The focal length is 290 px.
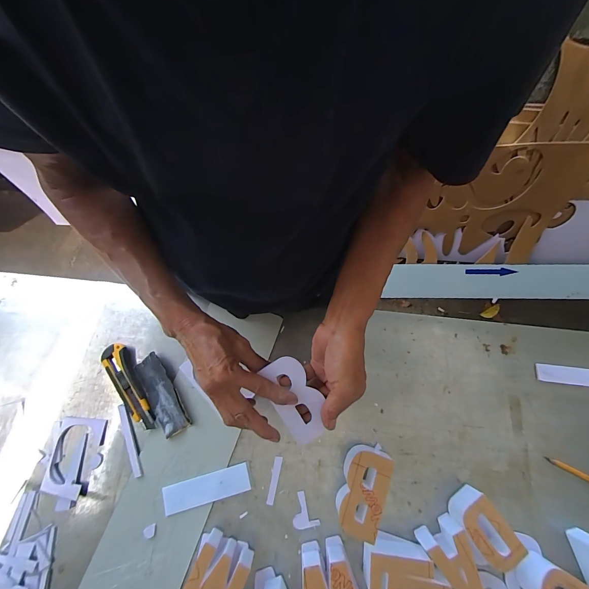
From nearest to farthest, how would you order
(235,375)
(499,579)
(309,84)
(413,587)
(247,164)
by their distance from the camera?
(309,84) → (247,164) → (235,375) → (413,587) → (499,579)

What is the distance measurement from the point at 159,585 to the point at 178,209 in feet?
1.724

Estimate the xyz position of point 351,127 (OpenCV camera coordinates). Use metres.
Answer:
(0.049, -0.145, 0.251)

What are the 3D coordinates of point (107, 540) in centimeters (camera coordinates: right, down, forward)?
(-28.0, 36.8, 43.0)

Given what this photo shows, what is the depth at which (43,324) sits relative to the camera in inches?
21.43

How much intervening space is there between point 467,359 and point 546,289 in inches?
49.72

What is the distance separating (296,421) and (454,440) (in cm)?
28.5

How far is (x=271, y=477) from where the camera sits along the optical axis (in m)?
0.452

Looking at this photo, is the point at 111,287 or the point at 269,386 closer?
the point at 269,386

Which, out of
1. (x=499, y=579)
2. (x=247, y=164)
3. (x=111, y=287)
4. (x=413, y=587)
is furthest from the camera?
(x=111, y=287)

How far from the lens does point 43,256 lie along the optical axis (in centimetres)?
143.3

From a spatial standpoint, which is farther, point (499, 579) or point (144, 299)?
point (499, 579)

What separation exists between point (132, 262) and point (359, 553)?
0.517 metres

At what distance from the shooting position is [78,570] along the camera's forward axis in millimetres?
420

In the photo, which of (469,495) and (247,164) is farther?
(469,495)

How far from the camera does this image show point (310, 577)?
1.247 feet

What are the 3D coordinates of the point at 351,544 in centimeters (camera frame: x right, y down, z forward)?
(8.4, 37.1, 43.1)

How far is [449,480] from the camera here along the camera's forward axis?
450mm

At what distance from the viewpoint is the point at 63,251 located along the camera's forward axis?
1445 mm

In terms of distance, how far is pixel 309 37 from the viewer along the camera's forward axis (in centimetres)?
22.3

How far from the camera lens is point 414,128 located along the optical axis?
0.239 m

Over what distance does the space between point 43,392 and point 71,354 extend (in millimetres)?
74

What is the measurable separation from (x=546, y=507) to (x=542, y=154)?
0.988m
